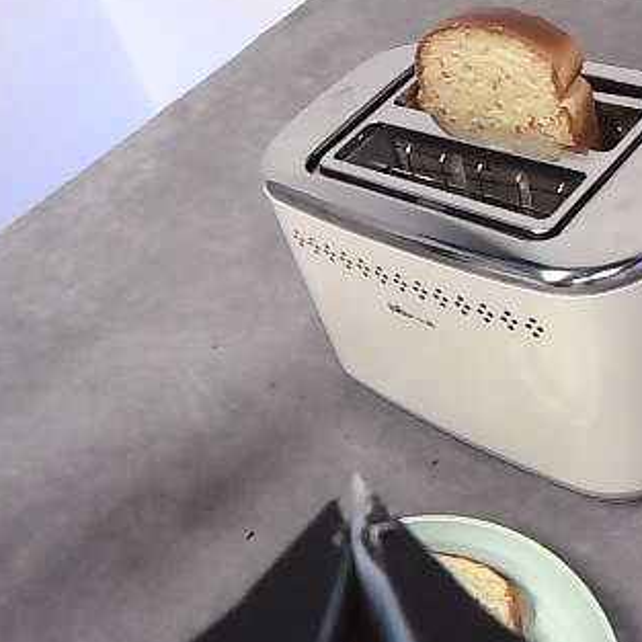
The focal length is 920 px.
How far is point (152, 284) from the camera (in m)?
0.78
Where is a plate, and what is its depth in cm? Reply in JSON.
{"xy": [577, 616], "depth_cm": 47.2}
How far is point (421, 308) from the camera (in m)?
0.47
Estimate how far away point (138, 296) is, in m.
0.77
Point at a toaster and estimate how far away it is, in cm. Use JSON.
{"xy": [505, 308], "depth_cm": 42.3}
